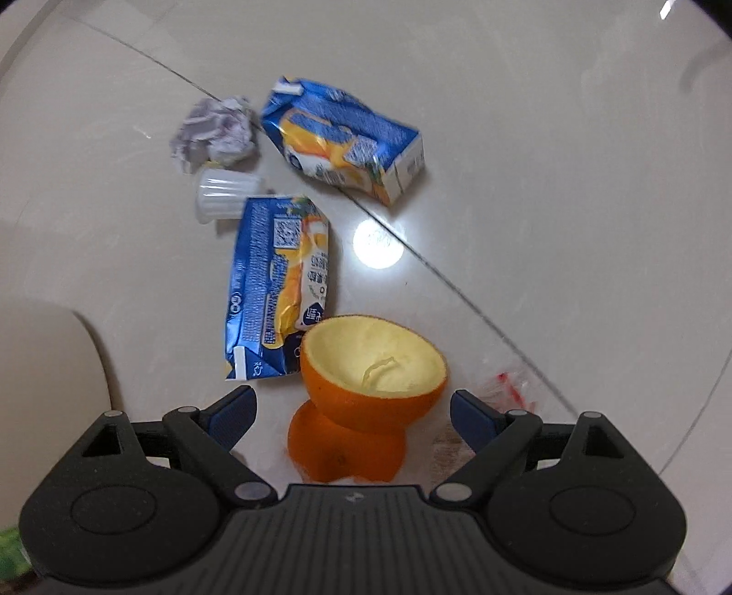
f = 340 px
Can you see a small ribbed white plastic cup? (Y/N)
Y
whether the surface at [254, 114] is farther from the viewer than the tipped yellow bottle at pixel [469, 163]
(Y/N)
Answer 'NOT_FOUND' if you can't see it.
NOT_FOUND
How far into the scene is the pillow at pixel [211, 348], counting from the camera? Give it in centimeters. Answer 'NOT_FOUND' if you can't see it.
NOT_FOUND
The surface at [411, 216] — depth? Give it in centimeters.
21cm
What depth does the camera see the flattened blue-and-orange juice carton at pixel [274, 288] at? Give it in centimeters. Answer 'NOT_FOUND' if you can't see it.
19cm
